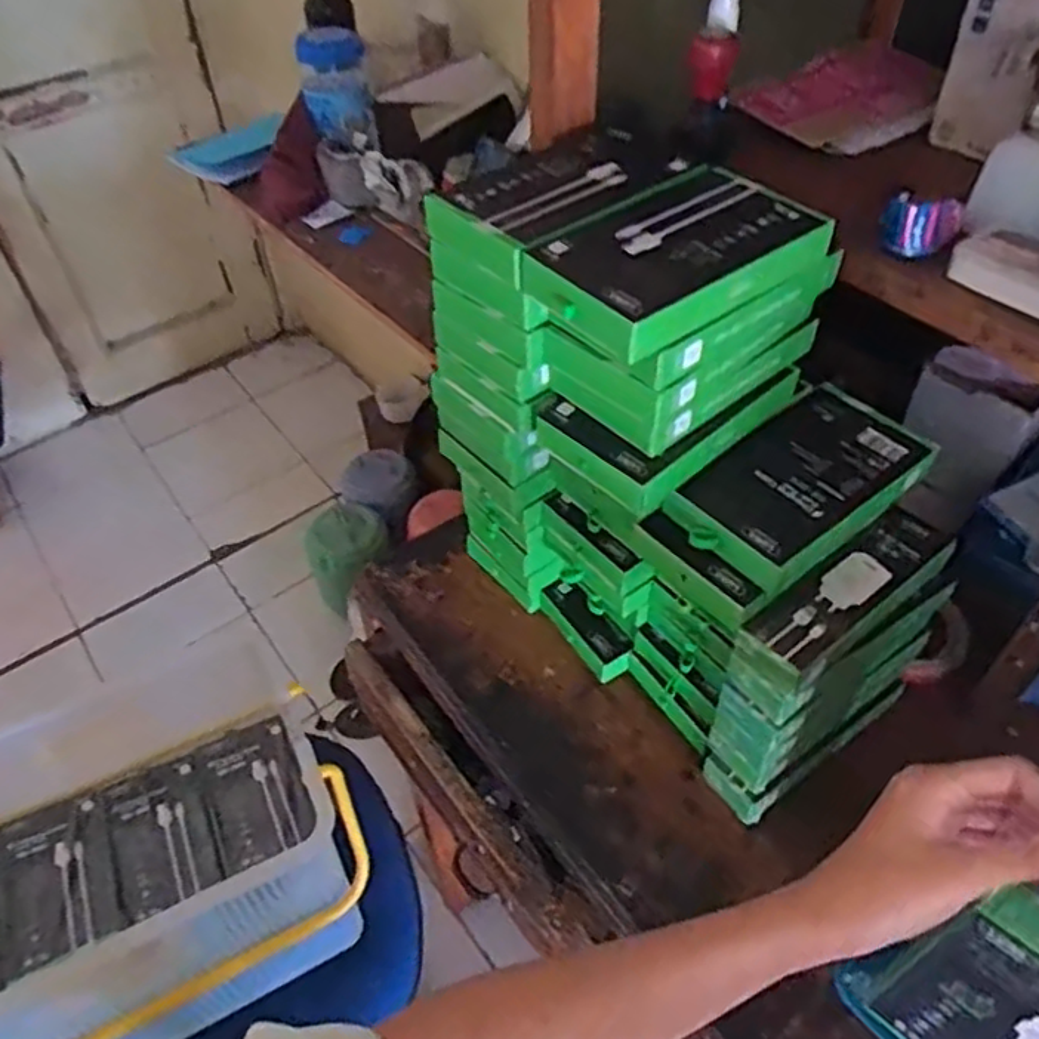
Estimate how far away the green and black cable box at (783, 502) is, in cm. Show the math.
Edge pixels: (714, 551), (888, 418)
Physical span ≈ 13.9 cm
Apparent span = sqrt((888 - 714)^2 + (551 - 418)^2) = 219 px
Focal length ≈ 820 px
Distance from the camera = focal length * physical span / apparent span = 820 * 13.9 / 219 = 52.0 cm
